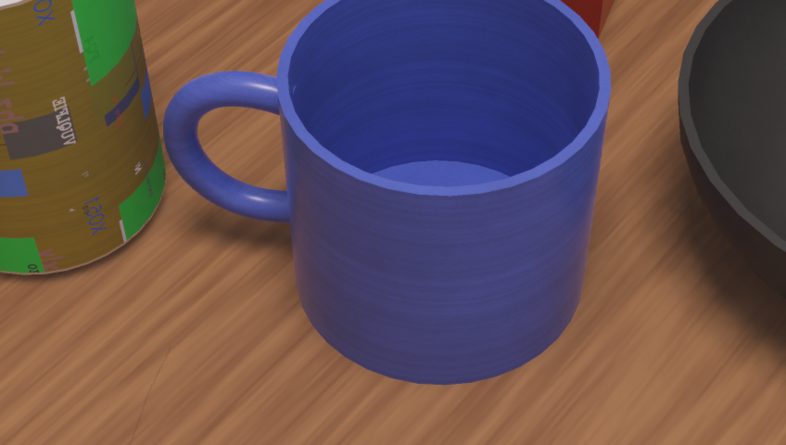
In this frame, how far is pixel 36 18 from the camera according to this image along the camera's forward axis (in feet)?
1.185

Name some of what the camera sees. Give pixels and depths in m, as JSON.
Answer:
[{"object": "mug", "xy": [429, 125], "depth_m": 0.447}]

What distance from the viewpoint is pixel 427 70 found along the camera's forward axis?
42.9cm

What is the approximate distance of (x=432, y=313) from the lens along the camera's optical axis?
0.381 m

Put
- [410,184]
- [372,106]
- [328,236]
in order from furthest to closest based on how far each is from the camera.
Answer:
[372,106], [328,236], [410,184]

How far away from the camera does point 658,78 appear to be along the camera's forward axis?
1.605ft

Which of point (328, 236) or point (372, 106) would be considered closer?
point (328, 236)

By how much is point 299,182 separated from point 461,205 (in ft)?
0.160

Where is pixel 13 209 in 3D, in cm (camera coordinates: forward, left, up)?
(40.7, 10.8, 0.4)

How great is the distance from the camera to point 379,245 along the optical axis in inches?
14.37

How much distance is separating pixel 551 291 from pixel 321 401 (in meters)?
0.072

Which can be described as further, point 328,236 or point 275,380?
point 275,380

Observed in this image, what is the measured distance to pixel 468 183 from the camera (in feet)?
1.483

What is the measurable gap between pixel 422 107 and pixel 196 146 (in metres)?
0.073

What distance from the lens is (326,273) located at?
390 millimetres

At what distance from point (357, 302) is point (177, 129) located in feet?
0.233

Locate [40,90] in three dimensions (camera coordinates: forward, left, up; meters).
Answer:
(0.377, 0.093, 0.035)

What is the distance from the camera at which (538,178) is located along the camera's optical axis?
1.149 ft
